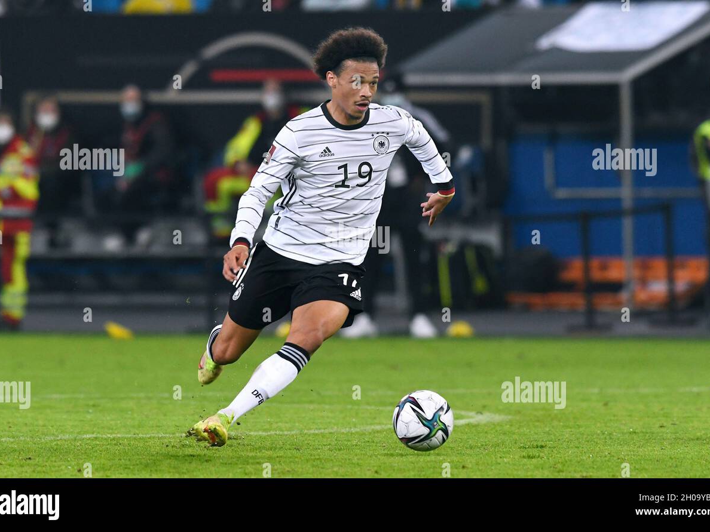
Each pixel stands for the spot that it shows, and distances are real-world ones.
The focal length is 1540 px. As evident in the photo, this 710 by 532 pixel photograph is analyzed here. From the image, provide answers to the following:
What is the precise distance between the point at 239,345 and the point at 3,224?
392 inches

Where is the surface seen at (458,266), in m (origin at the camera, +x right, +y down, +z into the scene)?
(1.26, 0.00, 18.83)

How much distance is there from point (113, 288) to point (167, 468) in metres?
13.6

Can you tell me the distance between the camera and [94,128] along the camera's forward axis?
2135 cm

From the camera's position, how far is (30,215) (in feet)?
58.8

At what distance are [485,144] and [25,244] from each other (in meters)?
6.44

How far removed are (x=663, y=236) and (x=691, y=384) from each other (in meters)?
8.22

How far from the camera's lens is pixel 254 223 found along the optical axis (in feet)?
25.5

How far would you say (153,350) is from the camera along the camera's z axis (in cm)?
1470

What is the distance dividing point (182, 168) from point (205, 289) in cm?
272

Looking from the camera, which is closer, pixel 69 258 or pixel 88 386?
pixel 88 386

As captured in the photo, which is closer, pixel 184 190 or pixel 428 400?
pixel 428 400

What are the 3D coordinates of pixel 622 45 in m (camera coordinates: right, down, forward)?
(3.24, -2.68, 18.71)

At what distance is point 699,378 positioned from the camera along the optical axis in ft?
38.9

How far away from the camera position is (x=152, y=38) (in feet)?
69.8

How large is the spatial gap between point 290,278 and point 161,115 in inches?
512

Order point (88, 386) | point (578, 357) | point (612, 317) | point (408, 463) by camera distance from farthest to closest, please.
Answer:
point (612, 317) → point (578, 357) → point (88, 386) → point (408, 463)

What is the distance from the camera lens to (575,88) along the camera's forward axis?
793 inches

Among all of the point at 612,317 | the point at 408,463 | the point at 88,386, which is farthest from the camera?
the point at 612,317

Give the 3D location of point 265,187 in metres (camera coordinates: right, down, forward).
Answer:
(-0.46, -0.40, 7.88)

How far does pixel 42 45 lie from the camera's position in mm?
21538

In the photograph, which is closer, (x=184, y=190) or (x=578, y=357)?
(x=578, y=357)

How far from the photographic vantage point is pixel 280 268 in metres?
8.16
